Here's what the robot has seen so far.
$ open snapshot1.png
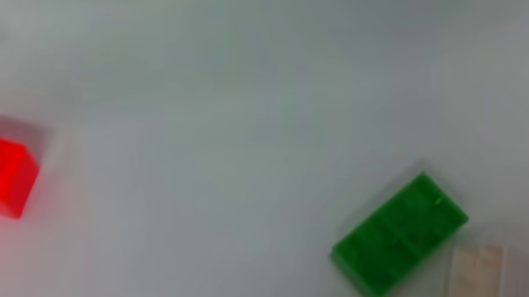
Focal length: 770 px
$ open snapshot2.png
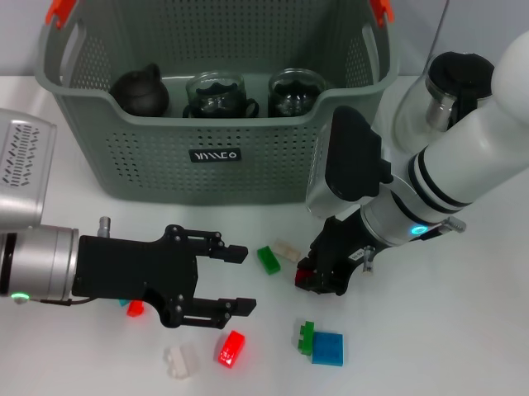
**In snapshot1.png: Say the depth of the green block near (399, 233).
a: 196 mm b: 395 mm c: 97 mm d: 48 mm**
a

